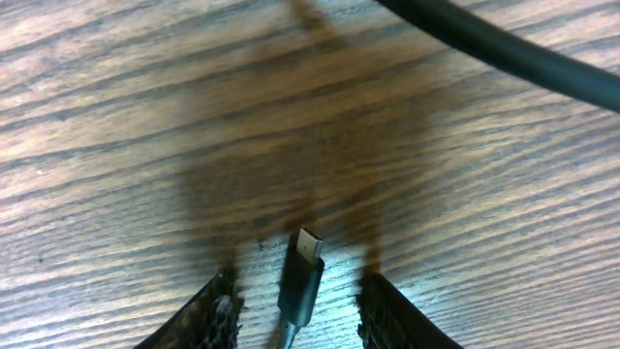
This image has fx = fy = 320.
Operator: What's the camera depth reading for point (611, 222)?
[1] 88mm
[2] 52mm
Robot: [1]
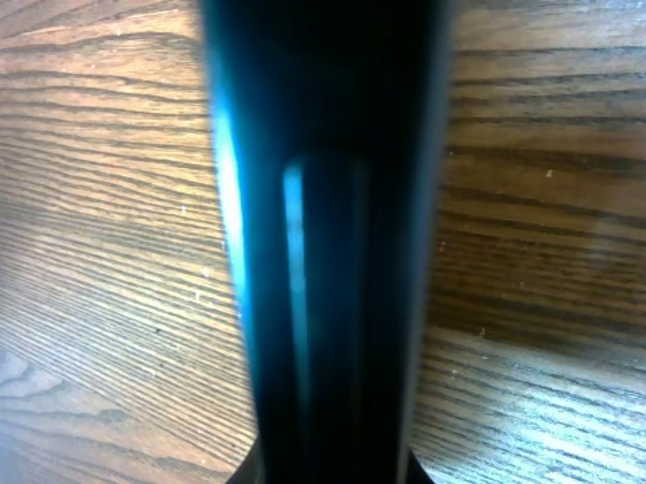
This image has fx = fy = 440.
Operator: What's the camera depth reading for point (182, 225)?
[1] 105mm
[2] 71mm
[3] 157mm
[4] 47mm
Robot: [3]
